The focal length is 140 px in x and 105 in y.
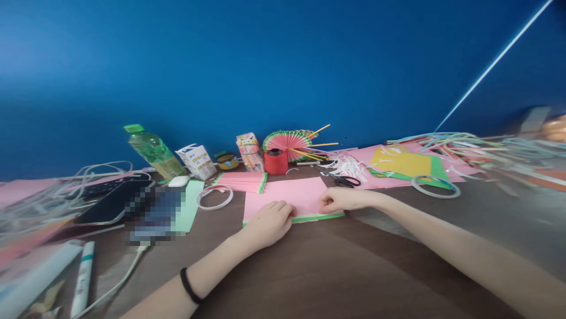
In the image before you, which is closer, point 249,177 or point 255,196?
point 255,196

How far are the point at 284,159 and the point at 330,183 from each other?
0.154 m

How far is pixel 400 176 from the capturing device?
384mm

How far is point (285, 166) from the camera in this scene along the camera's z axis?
0.419 meters

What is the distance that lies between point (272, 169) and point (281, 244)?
23.3 cm

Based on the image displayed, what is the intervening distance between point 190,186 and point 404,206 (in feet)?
1.529

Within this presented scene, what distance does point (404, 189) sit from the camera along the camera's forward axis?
35.2cm

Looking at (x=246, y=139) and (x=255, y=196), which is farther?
(x=246, y=139)

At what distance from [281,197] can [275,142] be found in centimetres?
20.1

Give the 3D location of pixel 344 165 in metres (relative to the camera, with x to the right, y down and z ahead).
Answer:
(0.207, 0.020, 0.438)

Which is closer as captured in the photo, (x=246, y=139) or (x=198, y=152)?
(x=198, y=152)

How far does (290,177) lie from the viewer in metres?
0.415

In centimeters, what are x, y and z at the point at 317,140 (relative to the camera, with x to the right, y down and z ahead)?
(38.7, -26.7, 138.0)

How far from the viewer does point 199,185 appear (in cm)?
39.3

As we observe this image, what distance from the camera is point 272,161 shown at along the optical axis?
394 millimetres

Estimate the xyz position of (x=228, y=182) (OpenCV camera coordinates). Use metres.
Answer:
(-0.139, 0.081, 0.397)

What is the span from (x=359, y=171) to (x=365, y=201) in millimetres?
206

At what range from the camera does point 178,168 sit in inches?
16.57

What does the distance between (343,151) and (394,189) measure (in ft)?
0.734

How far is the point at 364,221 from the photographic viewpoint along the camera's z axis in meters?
0.282

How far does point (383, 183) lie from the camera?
1.208 feet
